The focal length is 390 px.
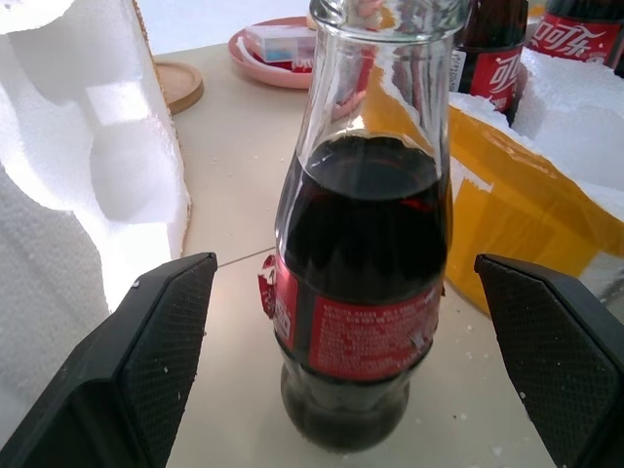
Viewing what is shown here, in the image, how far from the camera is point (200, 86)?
416 millimetres

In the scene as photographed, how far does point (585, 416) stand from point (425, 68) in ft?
0.234

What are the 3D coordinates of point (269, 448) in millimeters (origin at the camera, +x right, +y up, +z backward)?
(-18, -95, -170)

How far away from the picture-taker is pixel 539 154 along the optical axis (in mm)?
144

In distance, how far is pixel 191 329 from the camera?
84mm

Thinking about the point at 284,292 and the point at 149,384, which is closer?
the point at 149,384

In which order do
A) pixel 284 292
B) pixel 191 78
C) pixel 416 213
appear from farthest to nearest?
1. pixel 191 78
2. pixel 284 292
3. pixel 416 213

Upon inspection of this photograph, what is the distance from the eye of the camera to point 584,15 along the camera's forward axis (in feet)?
0.701

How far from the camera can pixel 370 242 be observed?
0.093m

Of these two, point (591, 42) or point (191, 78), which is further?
point (191, 78)

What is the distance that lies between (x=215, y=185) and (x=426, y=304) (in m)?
0.237

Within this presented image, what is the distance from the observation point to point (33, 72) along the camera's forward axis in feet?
0.425

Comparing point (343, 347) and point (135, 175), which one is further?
point (135, 175)

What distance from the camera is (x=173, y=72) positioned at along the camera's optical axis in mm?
448

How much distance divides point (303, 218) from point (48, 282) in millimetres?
87

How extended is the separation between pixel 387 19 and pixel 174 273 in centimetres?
6.7

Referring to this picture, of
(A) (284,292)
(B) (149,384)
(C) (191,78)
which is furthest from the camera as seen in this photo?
(C) (191,78)

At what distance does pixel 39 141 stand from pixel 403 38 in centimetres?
12.2

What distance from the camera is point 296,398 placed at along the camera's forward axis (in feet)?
0.522

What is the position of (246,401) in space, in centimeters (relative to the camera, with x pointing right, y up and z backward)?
(-3.1, -8.0, -18.5)

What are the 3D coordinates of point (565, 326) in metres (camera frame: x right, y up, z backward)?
(0.045, -0.016, -0.067)

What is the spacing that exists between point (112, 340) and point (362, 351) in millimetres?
70

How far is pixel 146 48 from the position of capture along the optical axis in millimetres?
229
